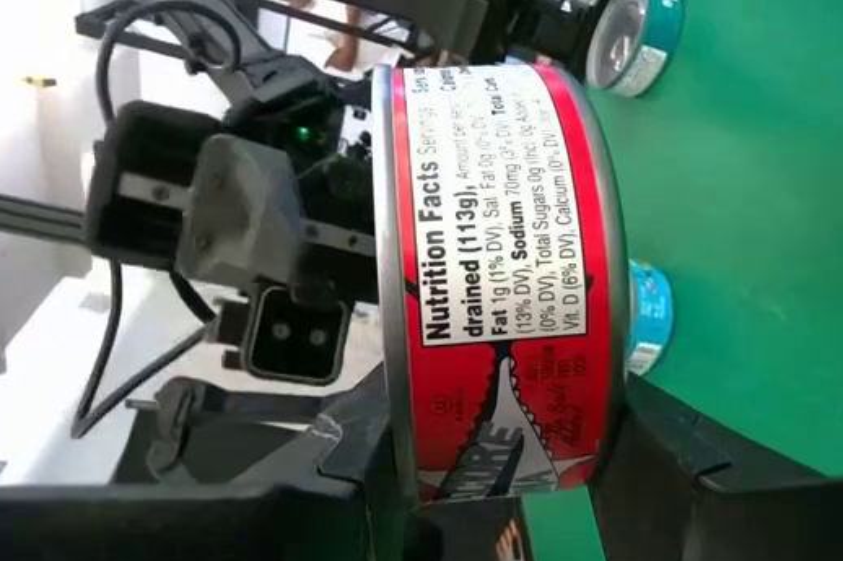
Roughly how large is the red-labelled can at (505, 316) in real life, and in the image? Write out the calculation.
Real size ≈ 6.7 cm
Edges: (491, 67), (516, 494)
Size in the image = √((516 − 491)² + (494 − 67)²) = 428 px
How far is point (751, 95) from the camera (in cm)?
31.3
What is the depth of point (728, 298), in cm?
30.0
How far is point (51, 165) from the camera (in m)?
3.39
